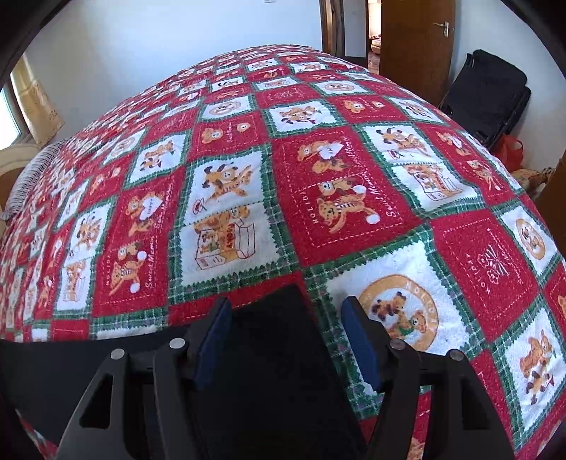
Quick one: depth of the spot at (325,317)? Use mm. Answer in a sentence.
From the viewpoint of this photo, the spot at (325,317) is 116 mm away.
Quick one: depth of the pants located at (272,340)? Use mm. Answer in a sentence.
From the viewpoint of this photo, the pants located at (272,340) is 106 mm away.
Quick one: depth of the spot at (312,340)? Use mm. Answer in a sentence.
From the viewpoint of this photo, the spot at (312,340) is 102 mm away.
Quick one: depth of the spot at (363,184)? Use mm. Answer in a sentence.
From the viewpoint of this photo, the spot at (363,184) is 166 mm away.
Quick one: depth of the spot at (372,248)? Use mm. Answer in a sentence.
From the viewpoint of this photo, the spot at (372,248) is 133 mm away.
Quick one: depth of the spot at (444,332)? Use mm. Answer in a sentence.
From the viewpoint of this photo, the spot at (444,332) is 92 mm away.
